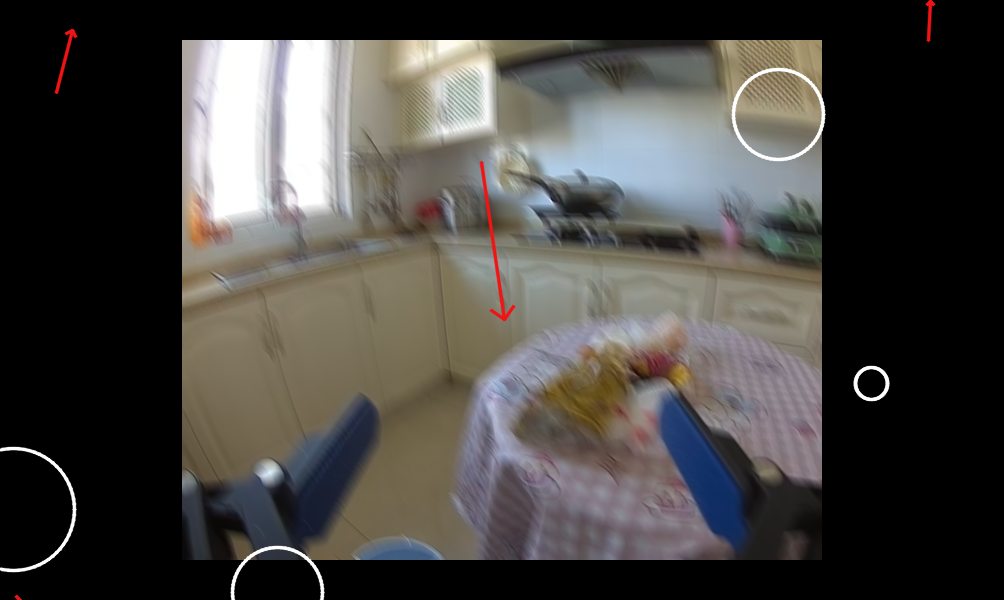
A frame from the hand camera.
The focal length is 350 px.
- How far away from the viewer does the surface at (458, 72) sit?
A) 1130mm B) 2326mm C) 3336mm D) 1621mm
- D
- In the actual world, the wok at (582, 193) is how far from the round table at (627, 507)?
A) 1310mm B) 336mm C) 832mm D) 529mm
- A
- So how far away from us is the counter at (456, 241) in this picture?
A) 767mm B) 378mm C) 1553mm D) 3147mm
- C
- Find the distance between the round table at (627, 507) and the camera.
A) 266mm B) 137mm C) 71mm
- A
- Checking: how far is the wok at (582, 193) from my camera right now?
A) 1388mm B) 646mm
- A
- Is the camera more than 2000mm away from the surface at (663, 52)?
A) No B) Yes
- A
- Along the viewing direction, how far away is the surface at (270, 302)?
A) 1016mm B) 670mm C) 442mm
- A
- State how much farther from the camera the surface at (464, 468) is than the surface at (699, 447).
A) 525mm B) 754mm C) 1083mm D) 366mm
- A
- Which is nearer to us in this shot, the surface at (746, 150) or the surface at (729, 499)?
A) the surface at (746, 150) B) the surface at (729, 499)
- B
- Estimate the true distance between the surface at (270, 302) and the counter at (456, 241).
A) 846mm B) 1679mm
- A
